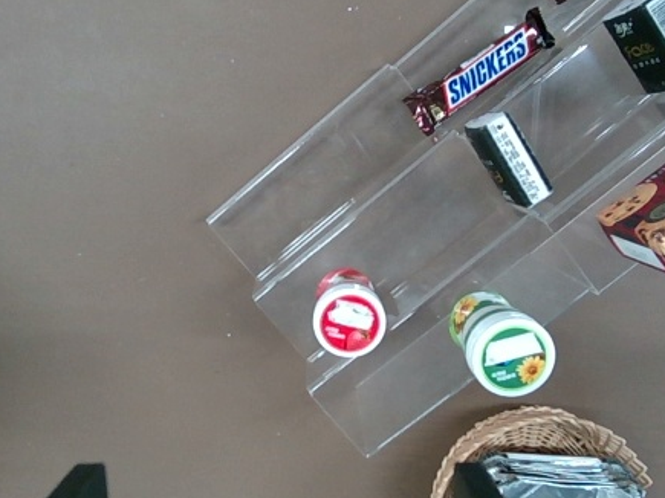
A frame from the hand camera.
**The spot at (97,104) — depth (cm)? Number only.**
57.2

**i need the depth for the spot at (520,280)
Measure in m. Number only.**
0.515

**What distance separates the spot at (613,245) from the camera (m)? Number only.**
0.453

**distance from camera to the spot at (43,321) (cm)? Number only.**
61.0

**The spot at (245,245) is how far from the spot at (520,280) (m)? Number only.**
0.261

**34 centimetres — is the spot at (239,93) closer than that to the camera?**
No

